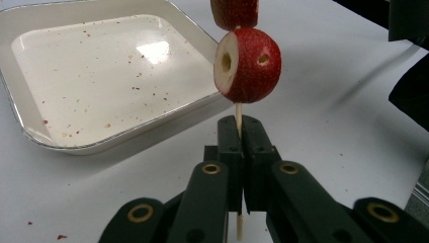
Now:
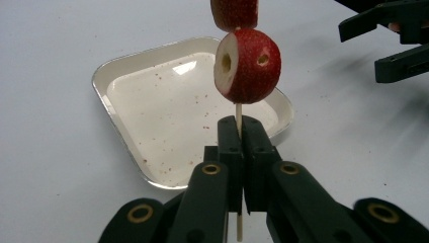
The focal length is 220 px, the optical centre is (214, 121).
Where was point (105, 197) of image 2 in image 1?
out of view
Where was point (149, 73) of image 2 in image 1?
[75, 29]
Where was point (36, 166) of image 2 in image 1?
out of view
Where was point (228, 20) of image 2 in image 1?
on the gripper
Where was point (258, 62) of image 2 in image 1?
moved
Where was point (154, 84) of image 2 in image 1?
[79, 41]
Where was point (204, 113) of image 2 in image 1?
[137, 74]
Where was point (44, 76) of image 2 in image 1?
out of view
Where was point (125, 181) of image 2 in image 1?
[11, 146]
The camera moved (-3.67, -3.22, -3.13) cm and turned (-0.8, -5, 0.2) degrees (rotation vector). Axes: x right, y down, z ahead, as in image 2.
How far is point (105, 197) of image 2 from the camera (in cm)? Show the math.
Same point in image 1: out of view, so can't triangulate
Depth by eye ≈ 15.4 cm
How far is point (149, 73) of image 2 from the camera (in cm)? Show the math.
Same point in image 1: (75, 29)
Lens distortion: small
Without the rotation = (75, 29) rotated by (0.8, 5, -0.2) degrees = (100, 30)
Parallax in x = 100 - 149 = -49 px
Pixels from centre = 100 - 214 = -114 px
Depth = (focal length * move right - pixels from centre * move ahead) / parallax = (220 * (-3.67) - (-114) * (-3.13)) / (-49) = (-807.4 - 356.82) / (-49) = -1164.22 / (-49) = 23.8 cm
